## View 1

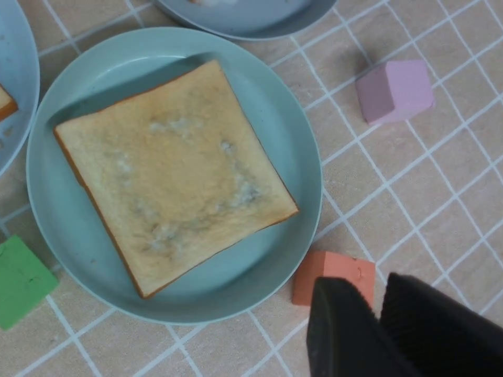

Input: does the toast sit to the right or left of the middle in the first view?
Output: left
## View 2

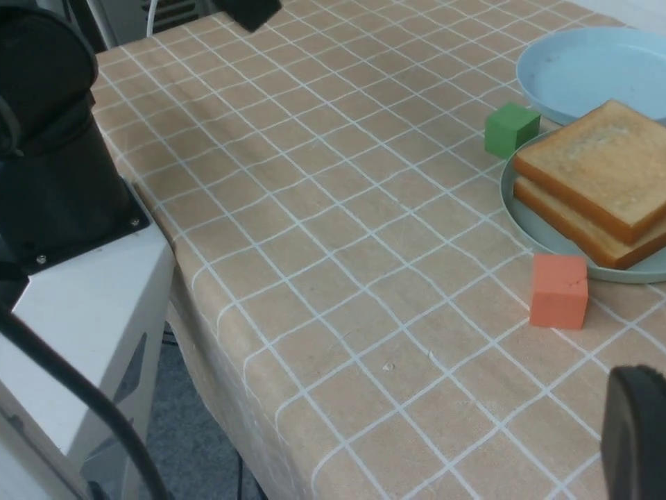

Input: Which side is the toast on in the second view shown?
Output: right
